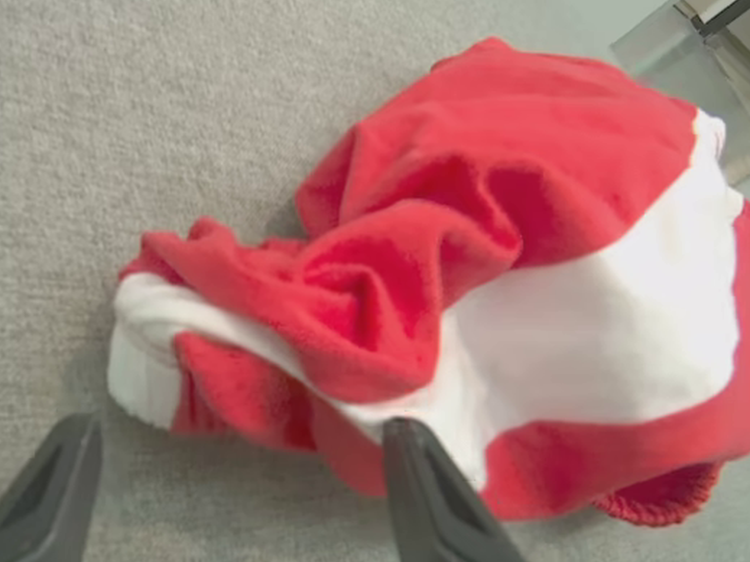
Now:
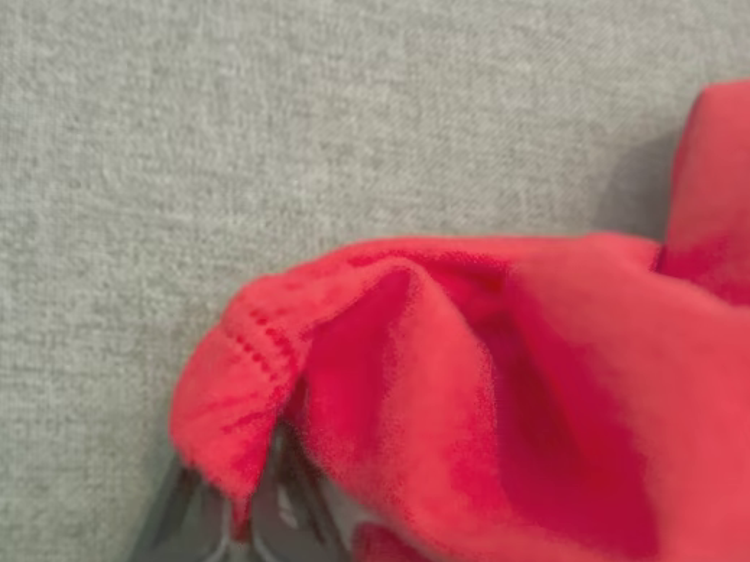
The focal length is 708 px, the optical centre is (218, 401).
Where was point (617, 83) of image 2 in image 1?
out of view
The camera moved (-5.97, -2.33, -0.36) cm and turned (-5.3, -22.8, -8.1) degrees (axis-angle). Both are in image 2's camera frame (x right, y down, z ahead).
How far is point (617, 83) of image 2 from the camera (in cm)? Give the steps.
Match in image 1: out of view, so can't triangulate
Depth ≈ 13.5 cm
